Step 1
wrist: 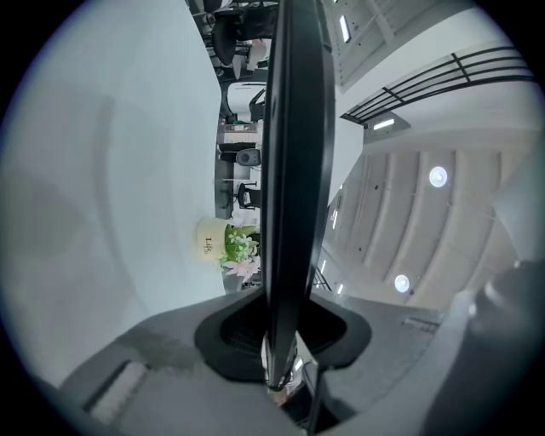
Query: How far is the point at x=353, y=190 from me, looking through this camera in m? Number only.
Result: 6.03
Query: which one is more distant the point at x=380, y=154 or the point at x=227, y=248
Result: point at x=380, y=154
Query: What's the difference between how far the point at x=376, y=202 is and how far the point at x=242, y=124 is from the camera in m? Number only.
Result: 2.63
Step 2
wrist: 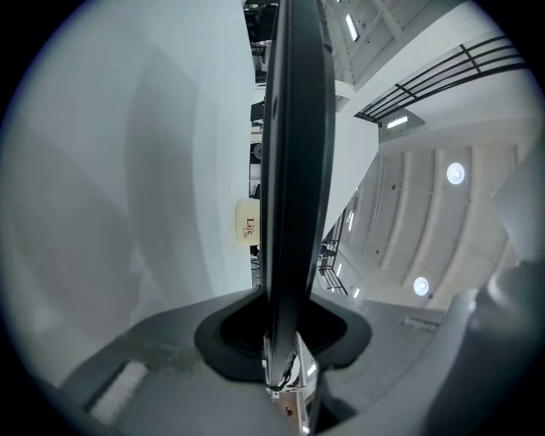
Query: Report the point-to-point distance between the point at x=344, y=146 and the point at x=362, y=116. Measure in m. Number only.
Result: 1.13
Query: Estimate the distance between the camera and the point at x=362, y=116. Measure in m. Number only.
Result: 2.44
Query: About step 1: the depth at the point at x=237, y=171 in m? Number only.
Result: 2.83
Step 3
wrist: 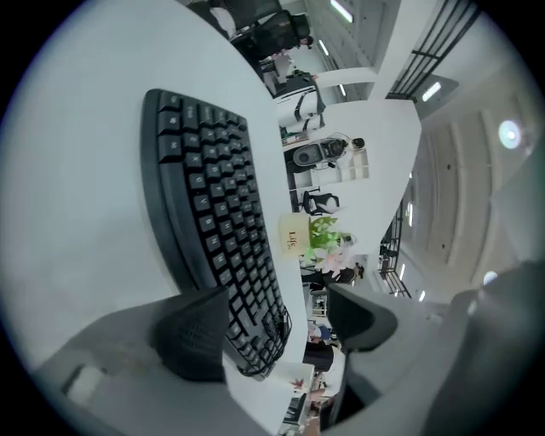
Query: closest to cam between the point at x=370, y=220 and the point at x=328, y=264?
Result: point at x=328, y=264
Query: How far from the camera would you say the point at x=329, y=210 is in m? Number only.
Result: 2.72
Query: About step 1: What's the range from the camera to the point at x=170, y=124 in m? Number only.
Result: 0.15
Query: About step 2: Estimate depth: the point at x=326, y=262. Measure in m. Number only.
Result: 5.28
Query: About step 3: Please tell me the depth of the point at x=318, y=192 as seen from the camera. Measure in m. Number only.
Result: 2.87
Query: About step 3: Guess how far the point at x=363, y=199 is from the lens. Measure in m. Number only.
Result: 2.57
